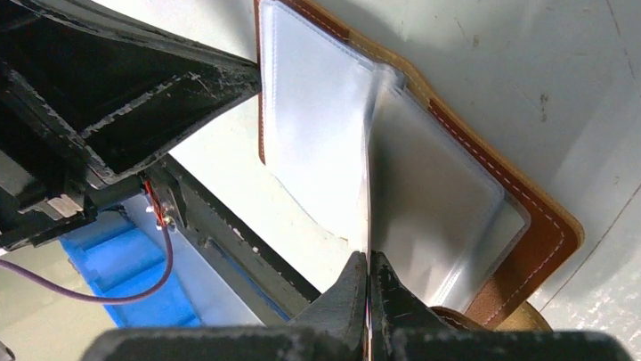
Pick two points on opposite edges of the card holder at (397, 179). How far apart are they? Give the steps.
Actual span ≈ 15.0 cm
Opposite edges: (258, 44), (527, 297)
Span in the image = √((527 - 258)² + (297 - 44)²) = 369 px
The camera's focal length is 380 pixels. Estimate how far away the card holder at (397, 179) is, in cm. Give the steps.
Depth = focal length × actual span / span in the image = 380 × 15.0 / 369 = 15.4 cm
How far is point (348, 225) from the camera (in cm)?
18.5
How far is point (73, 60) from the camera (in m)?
0.142
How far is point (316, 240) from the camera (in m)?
0.235
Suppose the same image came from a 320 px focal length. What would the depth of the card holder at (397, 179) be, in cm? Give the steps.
Depth = focal length × actual span / span in the image = 320 × 15.0 / 369 = 13.0 cm
